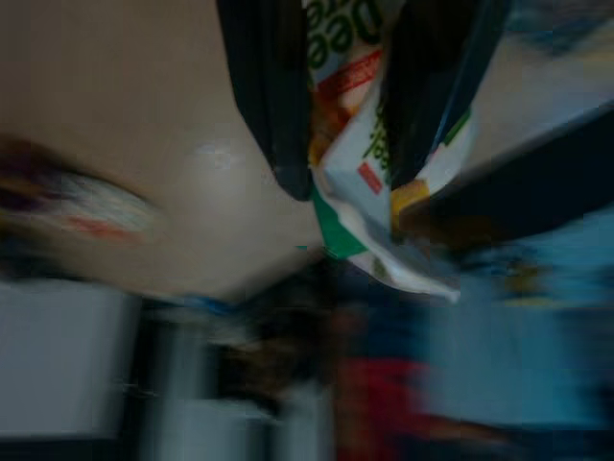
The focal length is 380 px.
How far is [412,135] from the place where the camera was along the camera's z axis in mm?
73

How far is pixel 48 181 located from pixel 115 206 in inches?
4.01

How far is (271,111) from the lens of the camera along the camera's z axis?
69mm

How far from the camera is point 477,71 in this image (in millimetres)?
67

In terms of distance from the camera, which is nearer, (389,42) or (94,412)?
(389,42)

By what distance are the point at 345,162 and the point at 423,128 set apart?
16mm

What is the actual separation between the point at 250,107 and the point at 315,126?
0.017 m

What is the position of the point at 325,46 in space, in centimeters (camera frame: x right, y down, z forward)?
(0.4, -3.9, 7.8)

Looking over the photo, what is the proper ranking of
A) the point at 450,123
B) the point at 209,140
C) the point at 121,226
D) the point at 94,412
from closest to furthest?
the point at 450,123 → the point at 209,140 → the point at 121,226 → the point at 94,412

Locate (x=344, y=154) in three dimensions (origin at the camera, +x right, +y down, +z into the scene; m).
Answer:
(0.008, -0.017, 0.077)

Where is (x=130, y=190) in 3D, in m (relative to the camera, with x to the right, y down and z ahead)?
(-0.241, -0.062, 0.518)

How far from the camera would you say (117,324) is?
876 mm

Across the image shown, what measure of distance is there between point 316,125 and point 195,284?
858 millimetres

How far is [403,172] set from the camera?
0.080m

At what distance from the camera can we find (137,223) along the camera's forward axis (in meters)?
0.574

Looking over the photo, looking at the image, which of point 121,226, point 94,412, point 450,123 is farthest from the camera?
point 94,412

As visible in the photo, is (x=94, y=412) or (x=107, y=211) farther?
(x=94, y=412)

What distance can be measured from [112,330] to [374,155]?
0.941m

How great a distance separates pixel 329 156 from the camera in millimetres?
77

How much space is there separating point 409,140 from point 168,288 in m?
0.914

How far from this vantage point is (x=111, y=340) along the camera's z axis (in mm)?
863

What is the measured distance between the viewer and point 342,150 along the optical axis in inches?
3.02

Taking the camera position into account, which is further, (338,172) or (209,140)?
(209,140)
